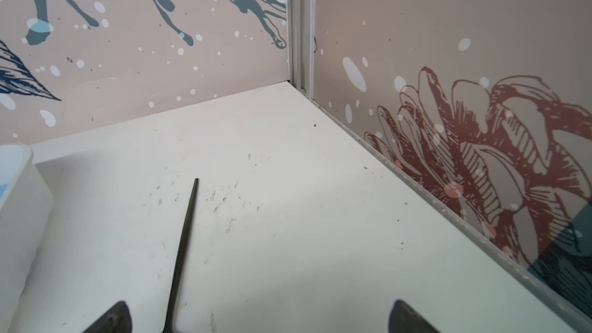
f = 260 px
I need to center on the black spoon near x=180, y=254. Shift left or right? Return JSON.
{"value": "left"}
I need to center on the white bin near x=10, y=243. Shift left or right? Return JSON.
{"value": "left"}
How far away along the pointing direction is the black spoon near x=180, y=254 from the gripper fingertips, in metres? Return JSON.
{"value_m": 0.106}
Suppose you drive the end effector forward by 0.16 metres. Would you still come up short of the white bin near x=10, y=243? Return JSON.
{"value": false}
